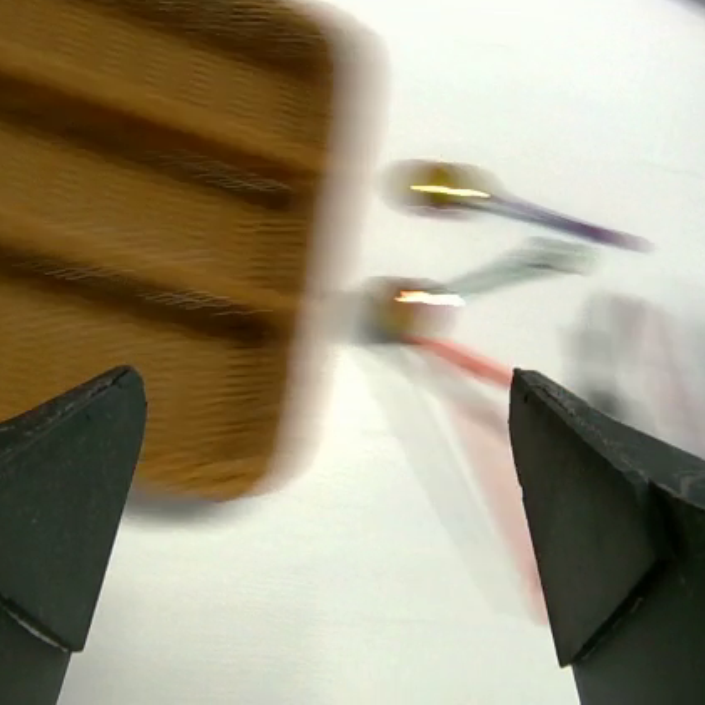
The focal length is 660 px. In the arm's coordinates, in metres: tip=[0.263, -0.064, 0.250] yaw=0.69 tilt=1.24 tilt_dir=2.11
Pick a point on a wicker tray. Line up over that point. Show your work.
Wicker tray: pixel (79, 123)
Where the gripper would land: (183, 458)
Offset right in the image ≈ -0.068 m
Offset up in the image ≈ 0.181 m
Image right, in the arm's axes = (cos(yaw), sin(yaw)) = (cos(0.69), sin(0.69)) = (0.771, 0.637)
Image up, in the arm's axes = (-sin(yaw), cos(yaw)) = (-0.637, 0.771)
Move = offset right × image right + offset up × image up = -0.068 × (0.771, 0.637) + 0.181 × (-0.637, 0.771) = (-0.168, 0.096) m
Target = tip + move = (0.263, -0.064) + (-0.168, 0.096) = (0.095, 0.032) m
Distance to move = √((-0.168)² + 0.096²) = 0.193 m
Lined up to begin with (within 0.02 m)? 0.193 ≥ 0.02, so no
